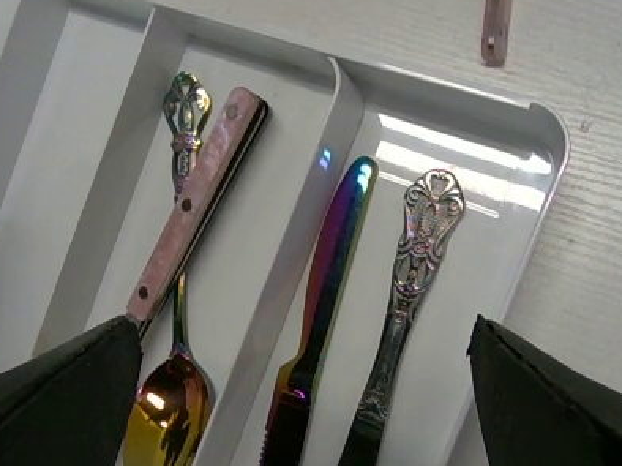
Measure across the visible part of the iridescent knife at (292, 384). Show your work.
True span ≈ 1.8 cm
Edge pixels: (277, 380), (315, 390)
Span in the image = √((315 - 277)² + (390 - 380)²) = 39 px
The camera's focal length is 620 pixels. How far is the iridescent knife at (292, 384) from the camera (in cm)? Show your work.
Depth = focal length · true span / span in the image = 620 · 1.8 / 39 = 28.6 cm
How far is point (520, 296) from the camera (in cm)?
26.2
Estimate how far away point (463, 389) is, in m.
0.264
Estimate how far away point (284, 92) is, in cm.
29.4
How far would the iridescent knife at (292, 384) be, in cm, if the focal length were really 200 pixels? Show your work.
Depth = focal length · true span / span in the image = 200 · 1.8 / 39 = 9.2 cm
